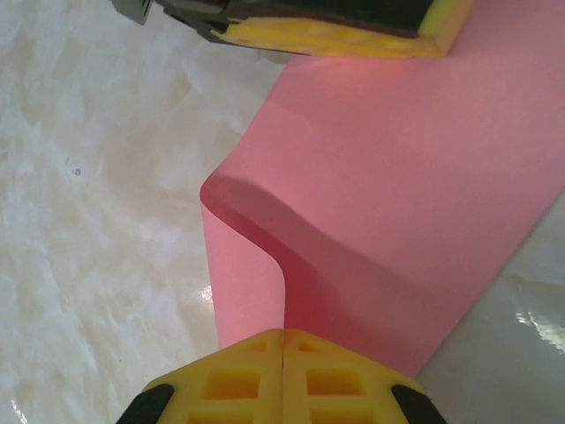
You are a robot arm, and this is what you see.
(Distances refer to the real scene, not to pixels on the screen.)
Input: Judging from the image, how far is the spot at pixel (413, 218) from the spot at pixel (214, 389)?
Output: 73 mm
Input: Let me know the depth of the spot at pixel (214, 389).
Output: 69 mm
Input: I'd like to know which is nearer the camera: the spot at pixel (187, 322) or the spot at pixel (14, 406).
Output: The spot at pixel (187, 322)
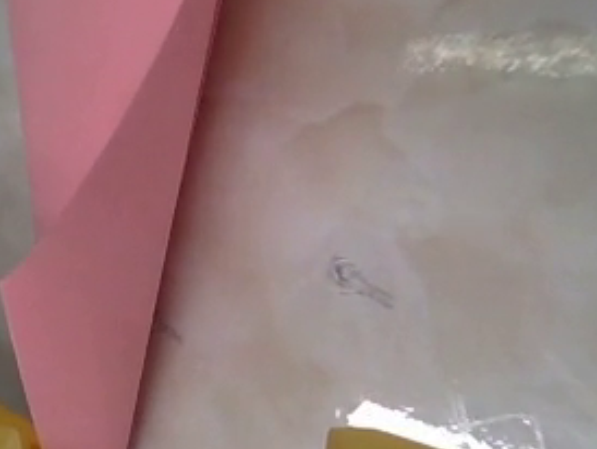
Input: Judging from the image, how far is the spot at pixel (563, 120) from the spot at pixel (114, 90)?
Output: 95 mm
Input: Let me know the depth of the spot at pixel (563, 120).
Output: 124 mm
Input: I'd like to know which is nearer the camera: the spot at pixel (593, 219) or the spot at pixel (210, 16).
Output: The spot at pixel (593, 219)
